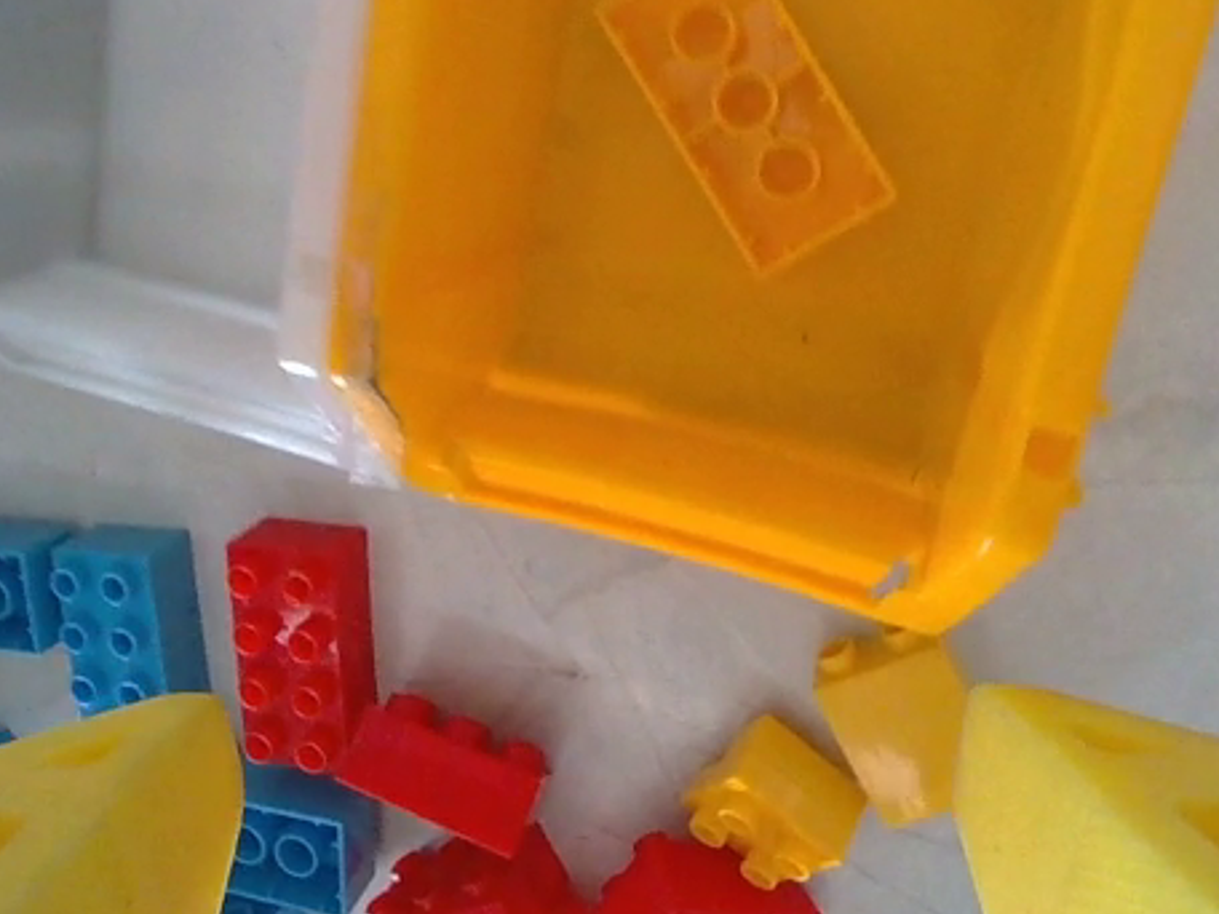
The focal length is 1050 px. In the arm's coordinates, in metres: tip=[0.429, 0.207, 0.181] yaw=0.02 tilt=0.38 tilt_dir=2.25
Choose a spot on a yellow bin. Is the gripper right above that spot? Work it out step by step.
Yellow bin: at (811, 367)
Where the gripper would land: (748, 400)
Error right in the picture ≈ 0.014 m
Error up in the picture ≈ 0.008 m
Picture right, in the arm's axes = (cos(yaw), sin(yaw)) = (cos(0.02), sin(0.02)) = (1.000, 0.020)
Picture up, in the arm's axes = (-sin(yaw), cos(yaw)) = (-0.020, 1.000)
Move = error right × picture right + error up × picture up = 0.014 × (1.000, 0.020) + 0.008 × (-0.020, 1.000) = (0.014, 0.008) m
New position = tip + move = (0.429, 0.207) + (0.014, 0.008) = (0.443, 0.215) m
Distance to move = √(0.014² + 0.008²) = 0.016 m
Lined up (within 0.02 m)? 0.016 < 0.02, so yes
